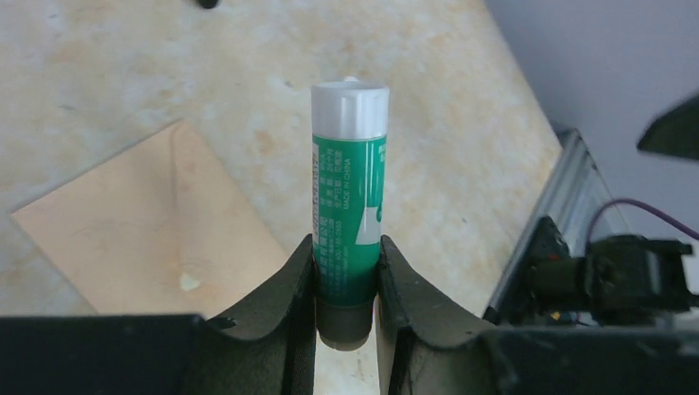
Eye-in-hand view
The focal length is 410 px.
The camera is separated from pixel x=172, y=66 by 28cm.
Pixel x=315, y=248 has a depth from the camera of 11cm.
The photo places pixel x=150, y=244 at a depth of 25cm.
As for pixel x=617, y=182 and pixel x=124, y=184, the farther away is pixel x=617, y=182.
